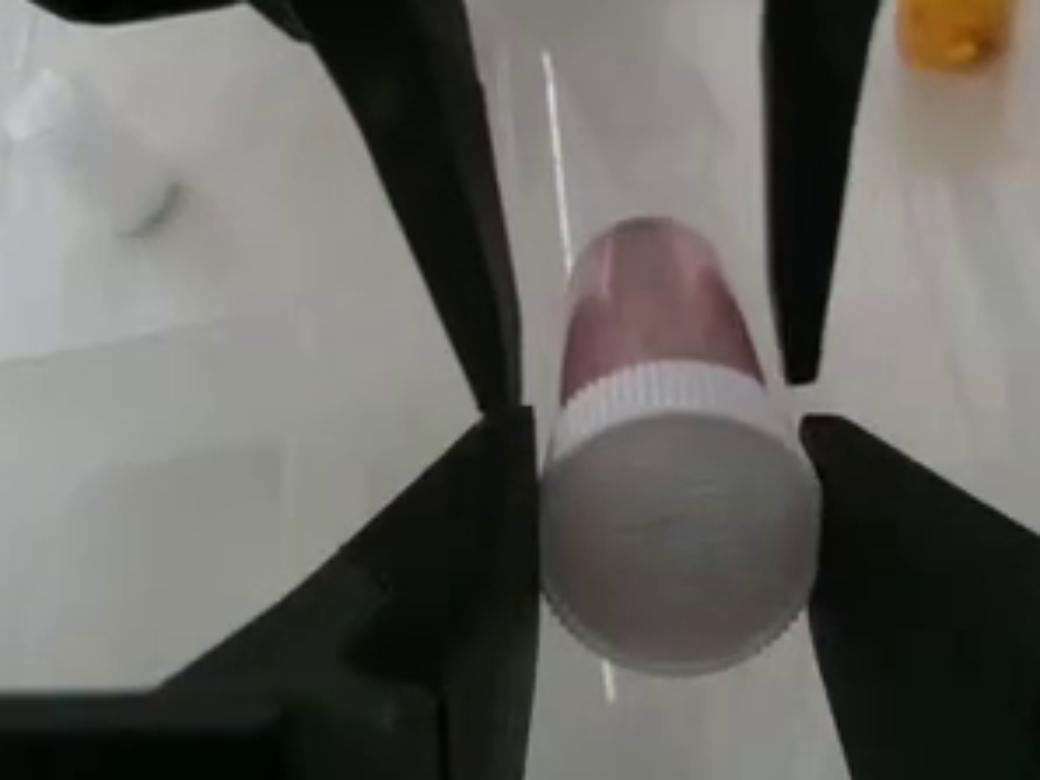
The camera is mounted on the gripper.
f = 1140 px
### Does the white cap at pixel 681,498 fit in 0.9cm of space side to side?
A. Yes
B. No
B

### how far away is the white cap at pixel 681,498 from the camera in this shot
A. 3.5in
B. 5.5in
A

